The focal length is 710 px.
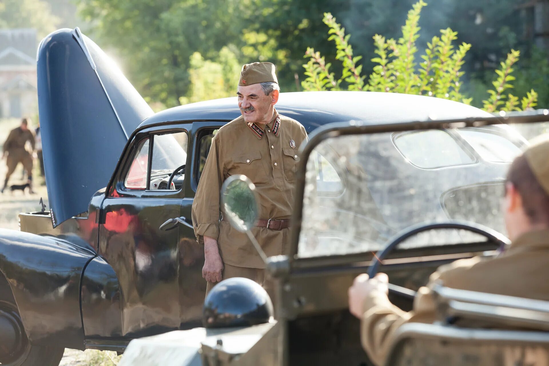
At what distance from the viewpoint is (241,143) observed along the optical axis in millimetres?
4051

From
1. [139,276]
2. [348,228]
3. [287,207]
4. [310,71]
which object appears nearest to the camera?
[348,228]

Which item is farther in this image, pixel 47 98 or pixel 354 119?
pixel 47 98

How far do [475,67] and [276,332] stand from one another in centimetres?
1550

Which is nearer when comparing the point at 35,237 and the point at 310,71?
the point at 35,237

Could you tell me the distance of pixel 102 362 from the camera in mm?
5773

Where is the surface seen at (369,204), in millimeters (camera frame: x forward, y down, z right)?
(2291, 68, 305)

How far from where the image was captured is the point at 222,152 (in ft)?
13.2

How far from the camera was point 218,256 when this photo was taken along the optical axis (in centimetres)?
398

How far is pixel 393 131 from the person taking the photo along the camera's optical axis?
2.32 m

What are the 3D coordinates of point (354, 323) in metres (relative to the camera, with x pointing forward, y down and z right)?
(2.50, 0.49, 0.28)

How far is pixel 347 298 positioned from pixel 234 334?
49 cm

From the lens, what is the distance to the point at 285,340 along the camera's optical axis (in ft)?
7.41

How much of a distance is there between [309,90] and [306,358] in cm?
614

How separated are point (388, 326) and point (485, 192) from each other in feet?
3.00

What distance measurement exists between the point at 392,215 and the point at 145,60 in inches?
1260

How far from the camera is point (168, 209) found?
4.61 metres

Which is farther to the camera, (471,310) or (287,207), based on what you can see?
(287,207)

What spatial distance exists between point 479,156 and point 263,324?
4.98 ft

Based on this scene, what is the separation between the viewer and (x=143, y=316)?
471 cm

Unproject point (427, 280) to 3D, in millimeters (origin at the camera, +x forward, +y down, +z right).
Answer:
(2477, 340, 531)

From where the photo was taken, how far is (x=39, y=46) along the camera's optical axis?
583 centimetres

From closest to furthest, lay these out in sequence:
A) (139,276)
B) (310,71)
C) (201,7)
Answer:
(139,276), (310,71), (201,7)
